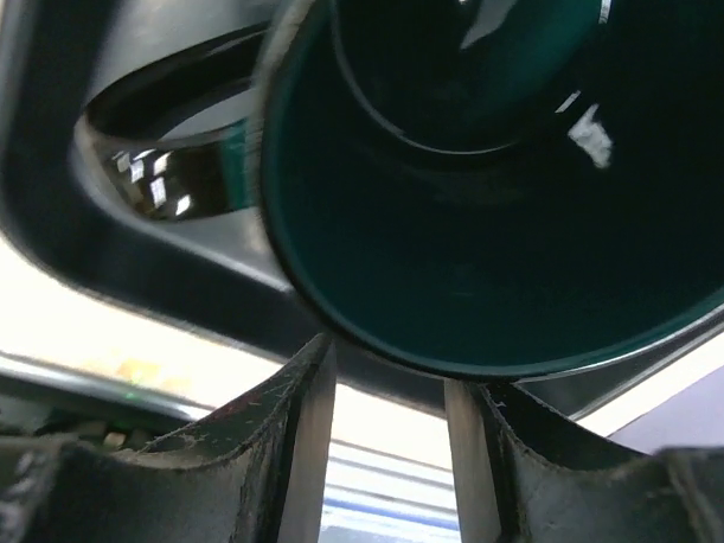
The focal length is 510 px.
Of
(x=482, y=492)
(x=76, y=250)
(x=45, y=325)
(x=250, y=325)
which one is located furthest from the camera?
(x=45, y=325)

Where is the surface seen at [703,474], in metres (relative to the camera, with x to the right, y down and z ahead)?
(0.022, 0.013, 0.031)

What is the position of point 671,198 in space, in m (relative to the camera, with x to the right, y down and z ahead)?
(0.068, -0.016, 0.108)

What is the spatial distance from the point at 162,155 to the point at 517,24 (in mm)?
96

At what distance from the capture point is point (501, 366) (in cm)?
9.7

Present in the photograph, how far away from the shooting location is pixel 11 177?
145 mm

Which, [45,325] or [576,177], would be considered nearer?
[576,177]

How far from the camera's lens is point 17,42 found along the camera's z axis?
0.120m

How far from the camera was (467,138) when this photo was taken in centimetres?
14.7

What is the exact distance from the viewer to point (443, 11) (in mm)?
130

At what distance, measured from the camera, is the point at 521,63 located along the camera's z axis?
0.135 meters

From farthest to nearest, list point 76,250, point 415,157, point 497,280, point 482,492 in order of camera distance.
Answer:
point 76,250 → point 415,157 → point 497,280 → point 482,492

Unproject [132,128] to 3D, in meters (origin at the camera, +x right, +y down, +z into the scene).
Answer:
(-0.049, -0.031, 0.114)

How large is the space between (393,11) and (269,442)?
0.109m

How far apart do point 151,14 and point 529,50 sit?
0.099m

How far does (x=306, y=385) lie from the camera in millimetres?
102

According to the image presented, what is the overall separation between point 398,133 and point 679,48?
2.82 inches

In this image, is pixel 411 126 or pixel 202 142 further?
pixel 411 126

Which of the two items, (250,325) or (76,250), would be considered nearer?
(76,250)

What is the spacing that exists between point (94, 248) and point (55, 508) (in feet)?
0.507

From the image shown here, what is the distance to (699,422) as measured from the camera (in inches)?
12.19

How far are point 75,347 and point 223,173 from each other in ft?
0.572

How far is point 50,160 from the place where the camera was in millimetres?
152
